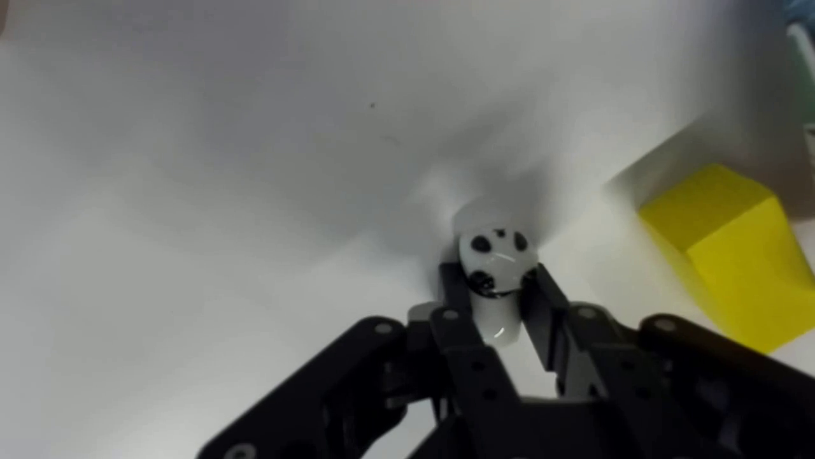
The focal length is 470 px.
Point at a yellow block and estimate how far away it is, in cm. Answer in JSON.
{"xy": [738, 255], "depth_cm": 14.6}
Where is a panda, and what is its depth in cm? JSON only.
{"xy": [500, 255], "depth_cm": 15.5}
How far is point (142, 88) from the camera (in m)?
0.135
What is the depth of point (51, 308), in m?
0.170
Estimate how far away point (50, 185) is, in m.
0.147
